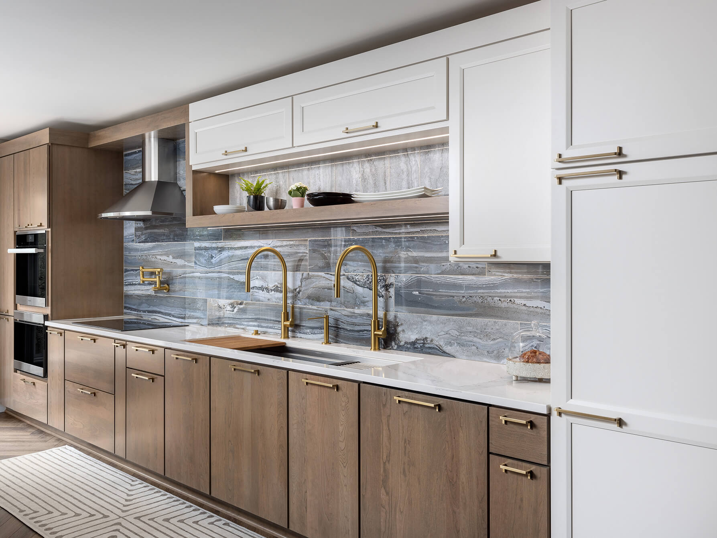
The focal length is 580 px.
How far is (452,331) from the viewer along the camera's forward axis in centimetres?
291

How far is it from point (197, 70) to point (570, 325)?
8.37ft

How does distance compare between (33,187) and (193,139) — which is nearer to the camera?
(193,139)

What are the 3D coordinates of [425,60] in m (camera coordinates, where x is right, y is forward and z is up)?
(0.30, 2.60, 0.93)

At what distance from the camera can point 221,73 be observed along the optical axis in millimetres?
3410

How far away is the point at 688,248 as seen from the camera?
167cm

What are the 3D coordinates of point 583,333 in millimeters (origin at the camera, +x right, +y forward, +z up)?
(723, 1871, -207)

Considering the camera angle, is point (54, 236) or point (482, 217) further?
point (54, 236)

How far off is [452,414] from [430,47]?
1574 millimetres

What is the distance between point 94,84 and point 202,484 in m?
2.49

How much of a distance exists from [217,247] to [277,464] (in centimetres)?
188

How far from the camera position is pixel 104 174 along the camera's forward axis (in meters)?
4.93

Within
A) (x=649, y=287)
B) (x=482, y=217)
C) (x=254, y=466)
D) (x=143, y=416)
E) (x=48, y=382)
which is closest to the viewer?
(x=649, y=287)

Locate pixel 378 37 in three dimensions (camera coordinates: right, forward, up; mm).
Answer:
(101, 2888, 1142)

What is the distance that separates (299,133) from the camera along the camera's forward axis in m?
3.12

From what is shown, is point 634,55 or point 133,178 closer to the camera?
point 634,55

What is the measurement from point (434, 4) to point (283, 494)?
2.32m

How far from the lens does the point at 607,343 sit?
71.6 inches

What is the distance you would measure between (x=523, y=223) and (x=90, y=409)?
3282mm

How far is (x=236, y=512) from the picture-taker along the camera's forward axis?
10.1 ft

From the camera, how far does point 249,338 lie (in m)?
3.59

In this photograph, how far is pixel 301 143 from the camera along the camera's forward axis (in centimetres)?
312

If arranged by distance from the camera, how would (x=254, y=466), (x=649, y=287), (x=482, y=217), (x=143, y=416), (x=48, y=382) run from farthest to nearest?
(x=48, y=382), (x=143, y=416), (x=254, y=466), (x=482, y=217), (x=649, y=287)
